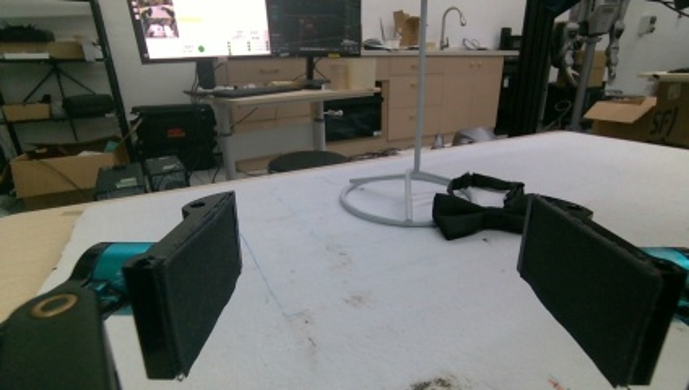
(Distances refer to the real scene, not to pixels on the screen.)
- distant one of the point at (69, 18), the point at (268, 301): the point at (69, 18)
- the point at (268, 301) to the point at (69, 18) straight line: 3053 mm
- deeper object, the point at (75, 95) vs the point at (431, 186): the point at (75, 95)
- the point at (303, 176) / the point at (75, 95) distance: 2943 mm
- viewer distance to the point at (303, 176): 445 mm
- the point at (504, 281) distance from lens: 228 mm
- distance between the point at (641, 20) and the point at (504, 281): 4641 mm
